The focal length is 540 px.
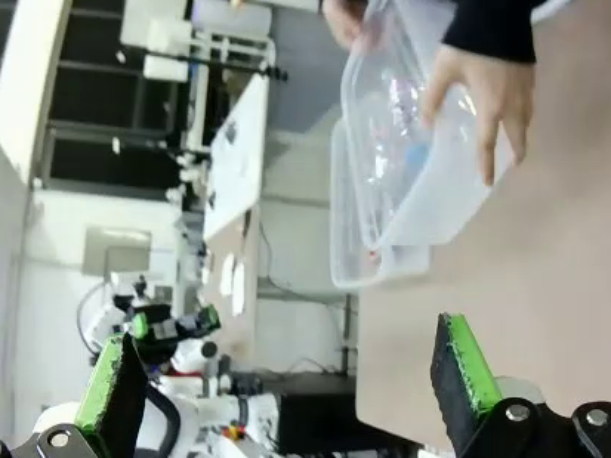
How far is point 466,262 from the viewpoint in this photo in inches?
30.53

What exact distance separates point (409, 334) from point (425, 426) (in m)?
0.163

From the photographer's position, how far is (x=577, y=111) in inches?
22.80

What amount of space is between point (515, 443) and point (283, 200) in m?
2.711

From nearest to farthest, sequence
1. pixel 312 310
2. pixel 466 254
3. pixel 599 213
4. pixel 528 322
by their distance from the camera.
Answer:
pixel 599 213
pixel 528 322
pixel 466 254
pixel 312 310

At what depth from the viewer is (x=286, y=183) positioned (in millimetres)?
2792

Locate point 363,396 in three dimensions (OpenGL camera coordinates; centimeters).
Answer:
(11.8, -33.8, -104.4)

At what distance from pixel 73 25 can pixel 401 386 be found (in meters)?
4.885

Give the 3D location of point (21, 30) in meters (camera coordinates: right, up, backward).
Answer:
(-2.595, 1.823, -4.213)

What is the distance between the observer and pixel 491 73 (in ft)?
1.477

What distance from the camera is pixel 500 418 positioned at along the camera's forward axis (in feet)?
0.325

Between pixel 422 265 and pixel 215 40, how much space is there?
3.713 m

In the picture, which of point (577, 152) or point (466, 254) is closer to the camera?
point (577, 152)

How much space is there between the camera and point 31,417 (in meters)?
4.441

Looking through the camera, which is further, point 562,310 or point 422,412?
point 422,412

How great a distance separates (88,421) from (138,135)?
496.4 cm

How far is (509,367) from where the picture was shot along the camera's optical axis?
66.5 centimetres

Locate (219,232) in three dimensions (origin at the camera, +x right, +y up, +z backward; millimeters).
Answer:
(-372, -17, -2316)

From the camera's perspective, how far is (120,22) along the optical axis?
15.309 ft

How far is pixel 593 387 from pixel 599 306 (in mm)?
91

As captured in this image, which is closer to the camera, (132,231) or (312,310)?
(312,310)

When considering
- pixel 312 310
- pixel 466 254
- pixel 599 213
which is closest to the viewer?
pixel 599 213

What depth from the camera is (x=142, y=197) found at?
4.799m
